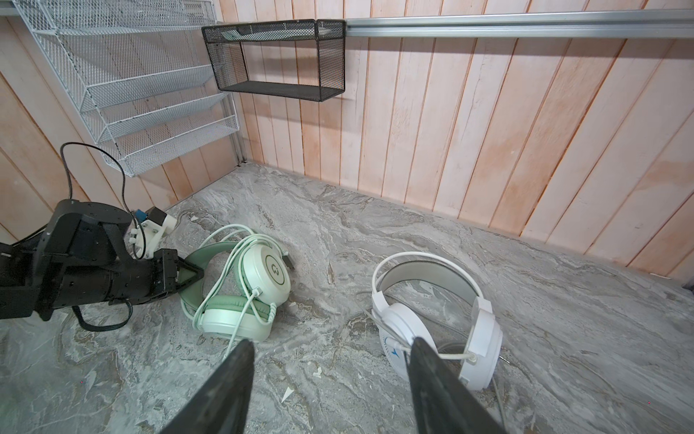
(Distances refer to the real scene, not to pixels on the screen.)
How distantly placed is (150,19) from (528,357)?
0.93 metres

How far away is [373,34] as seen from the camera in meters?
0.50

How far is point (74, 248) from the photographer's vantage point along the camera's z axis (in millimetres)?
300

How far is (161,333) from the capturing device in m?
0.41

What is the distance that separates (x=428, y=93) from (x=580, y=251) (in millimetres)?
467

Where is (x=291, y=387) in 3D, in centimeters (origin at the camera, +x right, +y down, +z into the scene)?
(-5.4, 23.2, 34.3)

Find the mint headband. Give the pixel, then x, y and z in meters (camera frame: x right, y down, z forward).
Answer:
(210, 250), at (-0.240, 0.071, 0.490)

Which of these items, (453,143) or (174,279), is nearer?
(174,279)

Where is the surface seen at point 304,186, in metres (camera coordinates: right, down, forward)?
(-0.080, -0.074, 0.754)

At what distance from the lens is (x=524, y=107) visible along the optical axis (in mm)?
471

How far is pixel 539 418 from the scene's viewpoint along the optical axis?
1.011 feet

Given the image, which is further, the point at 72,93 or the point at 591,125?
the point at 72,93

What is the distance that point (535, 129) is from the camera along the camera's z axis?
1.571 feet

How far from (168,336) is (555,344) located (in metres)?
0.62

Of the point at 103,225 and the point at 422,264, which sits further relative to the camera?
the point at 422,264

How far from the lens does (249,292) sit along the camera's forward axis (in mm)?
351

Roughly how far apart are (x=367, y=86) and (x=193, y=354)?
2.060 feet

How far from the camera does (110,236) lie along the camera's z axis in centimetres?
32.7
